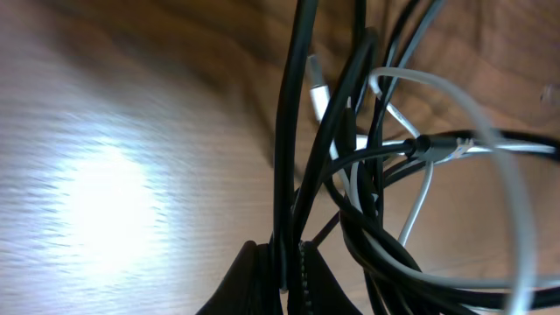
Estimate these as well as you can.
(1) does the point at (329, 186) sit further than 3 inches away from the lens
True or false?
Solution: true
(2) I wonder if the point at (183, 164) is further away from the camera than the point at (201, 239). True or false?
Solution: false
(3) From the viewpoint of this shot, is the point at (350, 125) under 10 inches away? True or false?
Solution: true
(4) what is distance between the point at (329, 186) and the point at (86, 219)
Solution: 4.5 inches
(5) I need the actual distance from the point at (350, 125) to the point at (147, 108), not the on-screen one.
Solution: 3.8 inches
